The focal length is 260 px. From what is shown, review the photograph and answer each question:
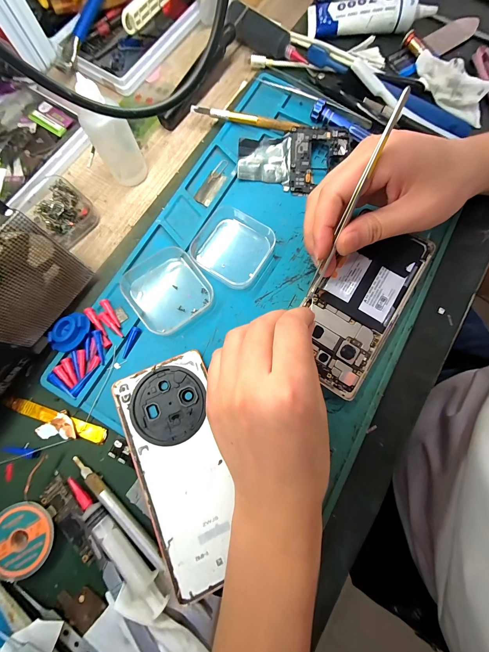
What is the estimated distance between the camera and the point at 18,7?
0.791ft

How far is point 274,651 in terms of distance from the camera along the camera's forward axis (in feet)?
0.439

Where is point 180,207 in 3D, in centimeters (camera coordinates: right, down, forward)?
(-6.1, -11.3, 24.6)

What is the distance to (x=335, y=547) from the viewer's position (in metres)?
0.188

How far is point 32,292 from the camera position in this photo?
19.7 cm

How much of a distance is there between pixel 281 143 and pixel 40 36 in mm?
274

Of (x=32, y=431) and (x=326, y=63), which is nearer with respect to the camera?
(x=32, y=431)

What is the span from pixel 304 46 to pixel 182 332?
35.1 centimetres

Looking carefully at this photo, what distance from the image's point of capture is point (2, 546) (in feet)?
0.581

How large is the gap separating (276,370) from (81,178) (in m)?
0.279

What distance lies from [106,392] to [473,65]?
20.01 inches

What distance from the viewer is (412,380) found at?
22.1 cm

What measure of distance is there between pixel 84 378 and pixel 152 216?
0.160 m

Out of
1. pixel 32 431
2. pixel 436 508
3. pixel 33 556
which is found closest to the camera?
pixel 33 556

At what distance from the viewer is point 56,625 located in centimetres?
16.8

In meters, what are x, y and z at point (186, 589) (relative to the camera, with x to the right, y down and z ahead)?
(-0.040, 0.180, 0.176)

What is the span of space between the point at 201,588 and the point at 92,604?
0.076 m

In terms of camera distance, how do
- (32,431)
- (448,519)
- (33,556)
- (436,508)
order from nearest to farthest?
(33,556)
(32,431)
(448,519)
(436,508)

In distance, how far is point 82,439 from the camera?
0.203m

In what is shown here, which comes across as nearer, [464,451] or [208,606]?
[208,606]

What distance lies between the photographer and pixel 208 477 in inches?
7.68

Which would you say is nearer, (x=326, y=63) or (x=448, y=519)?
(x=448, y=519)

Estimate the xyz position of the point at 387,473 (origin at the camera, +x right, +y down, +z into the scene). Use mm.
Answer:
(112, 116, 202)
